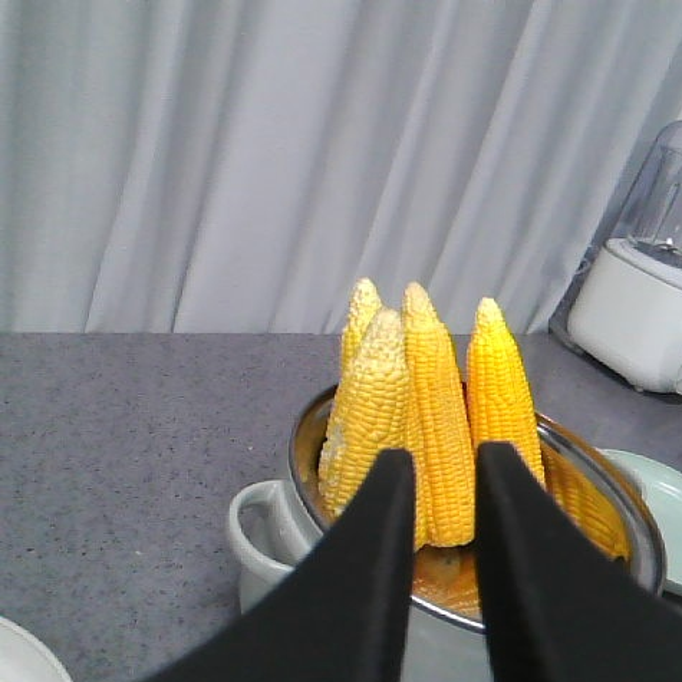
How far do I need to slide sideways to line up with the pot? In mm, please. Number only. Use signs: + is left. Answer: -4
How much does the wrist need to advance for the fingertips to be even with the pot? In mm, please. Number only. Answer: 157
Do the fingers need to come up or go down in the wrist cam's view to aim at the pot? Answer: down
